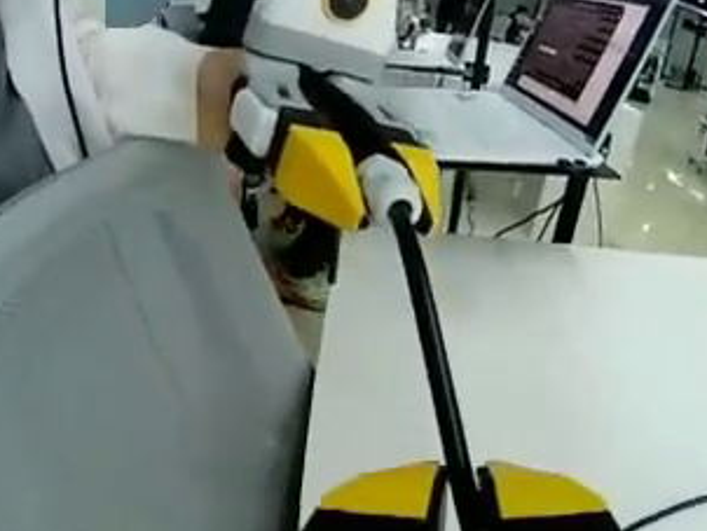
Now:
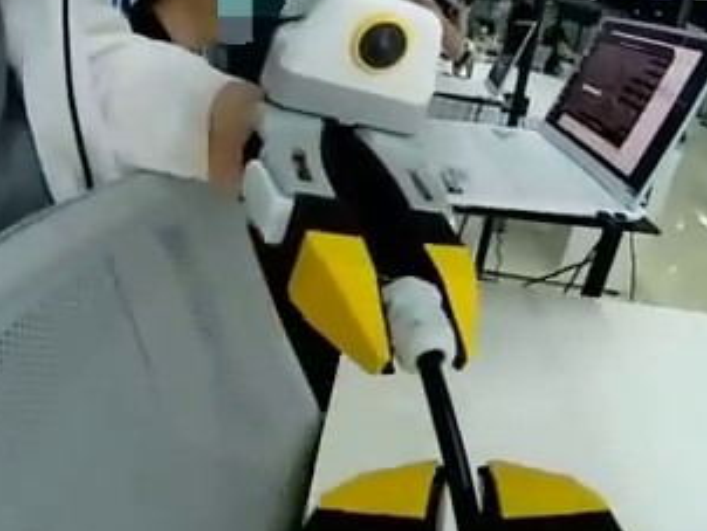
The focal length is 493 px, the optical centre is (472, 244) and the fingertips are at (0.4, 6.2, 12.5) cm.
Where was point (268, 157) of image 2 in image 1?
[254, 87]
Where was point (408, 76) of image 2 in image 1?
[371, 27]
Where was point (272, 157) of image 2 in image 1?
[258, 87]
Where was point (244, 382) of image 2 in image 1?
[236, 335]
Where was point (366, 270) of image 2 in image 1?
[343, 153]
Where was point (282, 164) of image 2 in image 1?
[266, 90]
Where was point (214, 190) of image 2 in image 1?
[202, 152]
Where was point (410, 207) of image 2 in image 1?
[377, 122]
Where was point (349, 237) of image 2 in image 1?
[328, 131]
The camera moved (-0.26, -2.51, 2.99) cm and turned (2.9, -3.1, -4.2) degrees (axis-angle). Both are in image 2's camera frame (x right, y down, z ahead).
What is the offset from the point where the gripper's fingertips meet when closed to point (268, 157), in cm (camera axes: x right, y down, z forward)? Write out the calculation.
Match in image 1: (254, 87)
Lens distortion: too large to triangulate
Depth ~ 17.0 cm
Right of the camera ~ -7.6 cm
Down from the camera ~ -3.2 cm
Offset = (right, down, depth) - fingertips = (-7.6, -3.2, 17.0) - (0.4, 6.2, 12.5) = (-8.0, -9.4, 4.5) cm
Between the fingers? no
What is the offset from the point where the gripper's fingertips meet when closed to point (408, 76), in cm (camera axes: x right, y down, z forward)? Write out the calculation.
Match in image 1: (371, 27)
Lens distortion: too large to triangulate
Depth ~ 21.4 cm
Right of the camera ~ -2.9 cm
Down from the camera ~ -7.7 cm
Offset = (right, down, depth) - fingertips = (-2.9, -7.7, 21.4) - (0.4, 6.2, 12.5) = (-3.3, -13.9, 8.9) cm
Between the fingers? no
